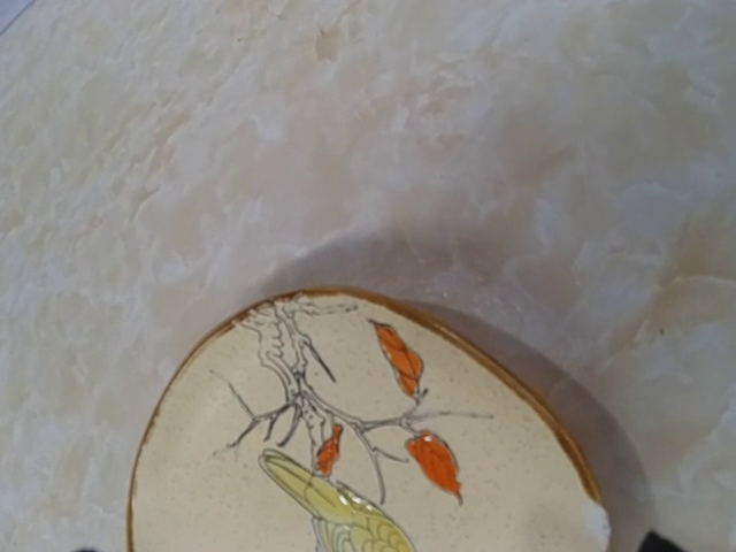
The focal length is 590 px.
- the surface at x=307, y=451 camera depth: 227 millimetres
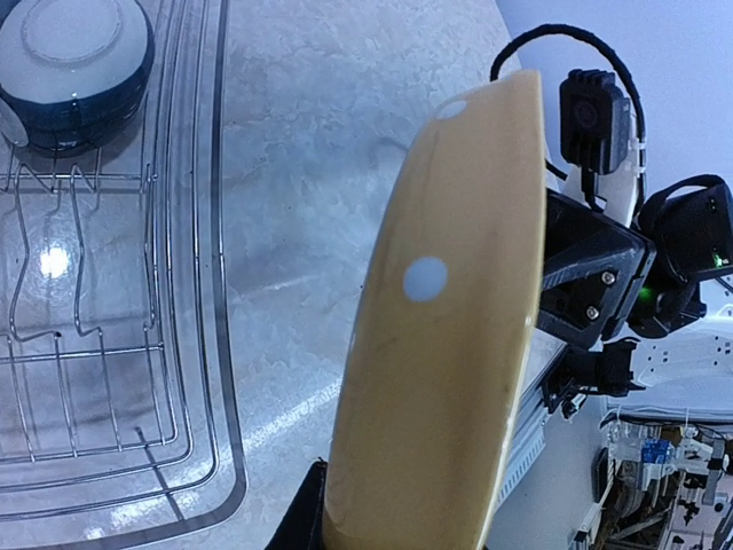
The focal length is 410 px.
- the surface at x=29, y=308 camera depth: 195 millimetres
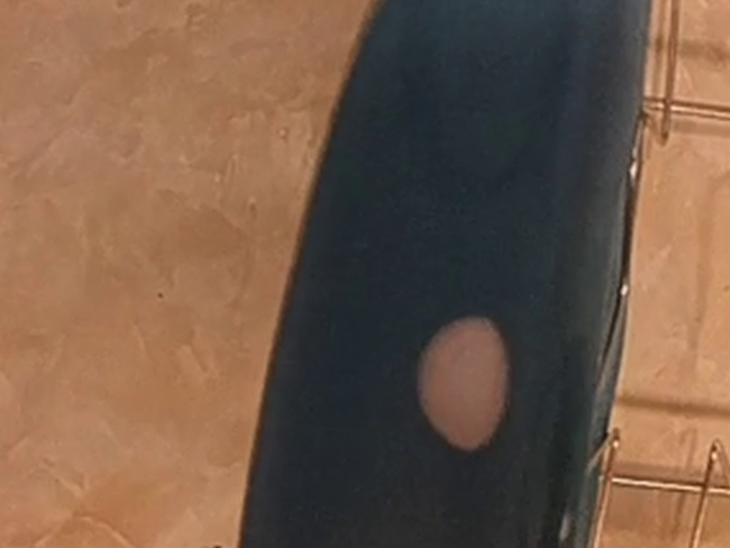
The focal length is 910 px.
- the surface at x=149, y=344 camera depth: 301 millimetres
